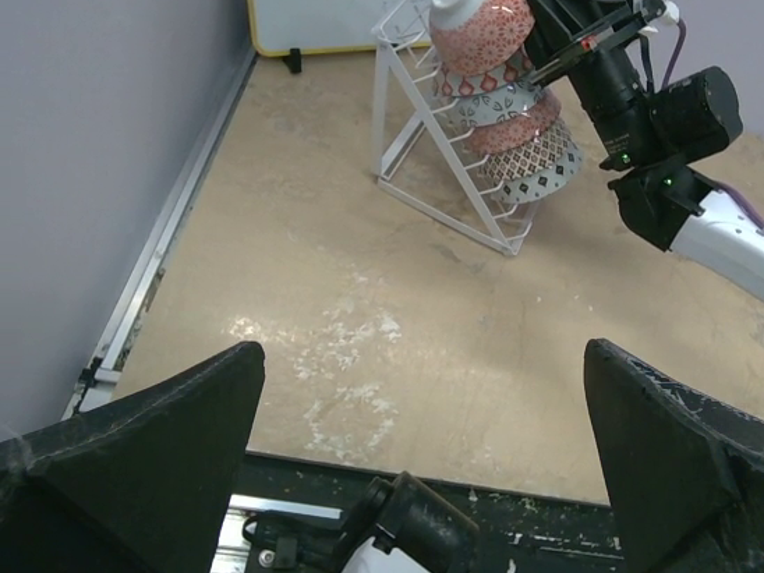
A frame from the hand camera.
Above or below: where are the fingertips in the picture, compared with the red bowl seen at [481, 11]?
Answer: In the picture, the fingertips are below the red bowl seen at [481, 11].
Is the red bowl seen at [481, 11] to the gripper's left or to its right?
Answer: Going by the photo, right.
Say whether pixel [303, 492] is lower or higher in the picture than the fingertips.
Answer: Pixel [303, 492] is lower in the picture.
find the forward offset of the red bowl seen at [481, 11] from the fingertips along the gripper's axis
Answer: About 39.7 centimeters, forward only.
